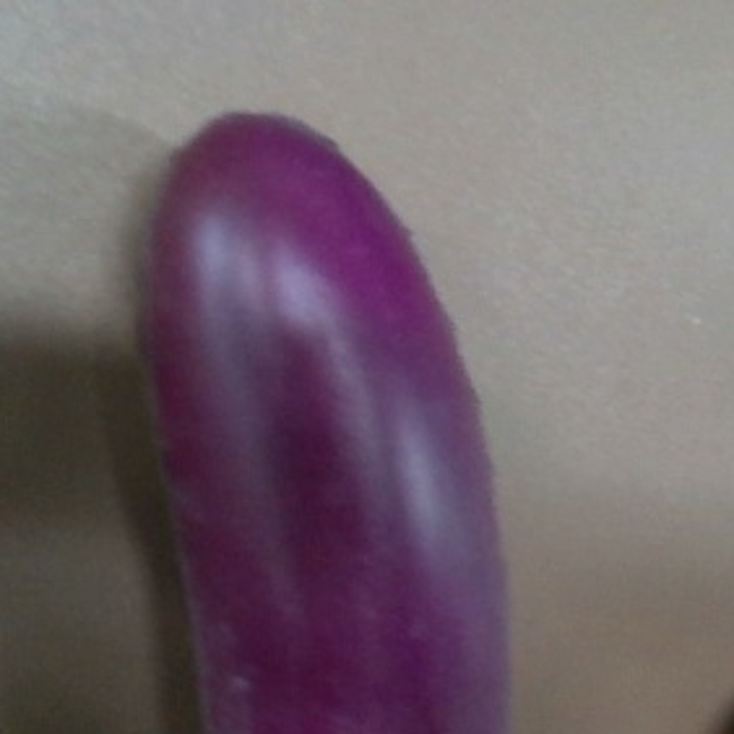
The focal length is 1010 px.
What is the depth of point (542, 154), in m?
0.15
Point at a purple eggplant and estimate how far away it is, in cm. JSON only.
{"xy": [326, 469], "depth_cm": 11.1}
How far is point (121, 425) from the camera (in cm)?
13.1
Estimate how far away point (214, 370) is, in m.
0.11
